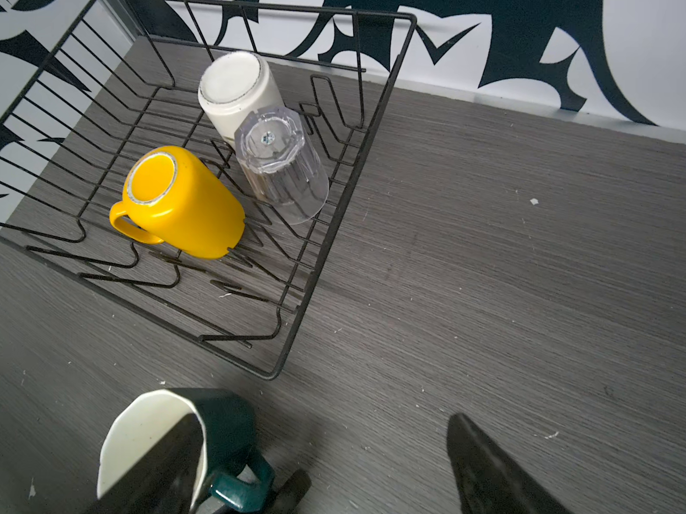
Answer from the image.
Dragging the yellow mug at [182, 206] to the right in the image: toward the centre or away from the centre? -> toward the centre
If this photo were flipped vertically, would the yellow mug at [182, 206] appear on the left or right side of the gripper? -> left
